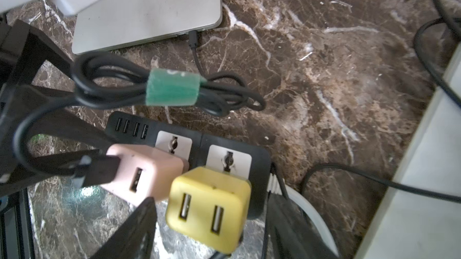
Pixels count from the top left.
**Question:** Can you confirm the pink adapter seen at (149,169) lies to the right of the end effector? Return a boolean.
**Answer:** false

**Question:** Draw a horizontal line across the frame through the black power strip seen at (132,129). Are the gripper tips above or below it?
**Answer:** below

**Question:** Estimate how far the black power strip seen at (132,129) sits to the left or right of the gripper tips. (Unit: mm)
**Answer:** left 76

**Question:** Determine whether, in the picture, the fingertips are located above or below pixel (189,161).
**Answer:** below

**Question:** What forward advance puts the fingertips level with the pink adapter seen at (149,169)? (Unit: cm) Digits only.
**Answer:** 1.2

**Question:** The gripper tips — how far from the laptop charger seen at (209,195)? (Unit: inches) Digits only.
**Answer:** 0.4

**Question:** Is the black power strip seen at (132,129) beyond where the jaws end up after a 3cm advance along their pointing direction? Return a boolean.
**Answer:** true

